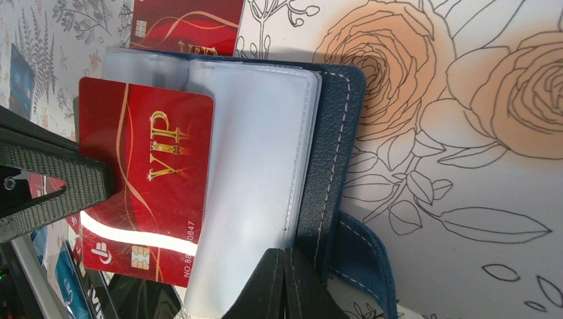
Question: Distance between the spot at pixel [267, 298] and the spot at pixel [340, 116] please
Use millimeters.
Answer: The vector from the spot at pixel [267, 298] to the spot at pixel [340, 116] has a length of 51 mm.

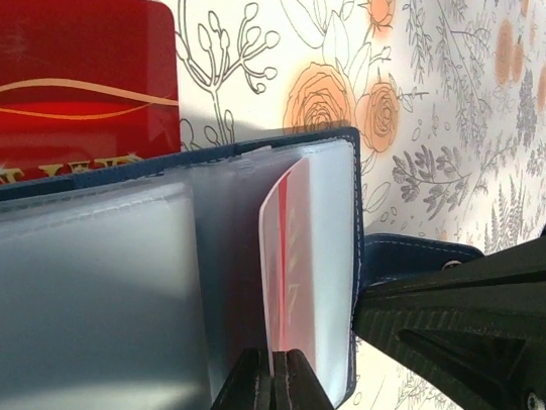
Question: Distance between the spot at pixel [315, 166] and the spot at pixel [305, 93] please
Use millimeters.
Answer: The vector from the spot at pixel [315, 166] to the spot at pixel [305, 93] has a length of 21 mm.

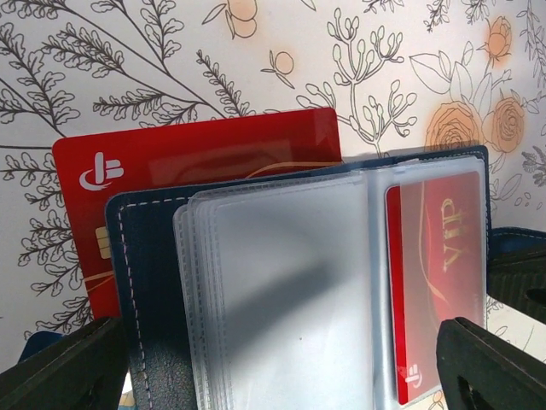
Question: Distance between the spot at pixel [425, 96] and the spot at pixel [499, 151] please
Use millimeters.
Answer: The vector from the spot at pixel [425, 96] to the spot at pixel [499, 151] has a length of 58 mm.

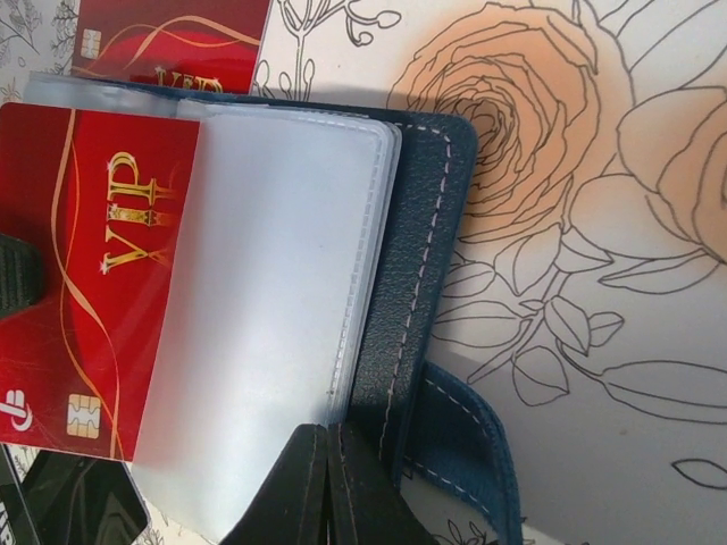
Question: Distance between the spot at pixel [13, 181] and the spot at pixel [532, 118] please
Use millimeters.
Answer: The vector from the spot at pixel [13, 181] to the spot at pixel [532, 118] has a length of 116 mm.

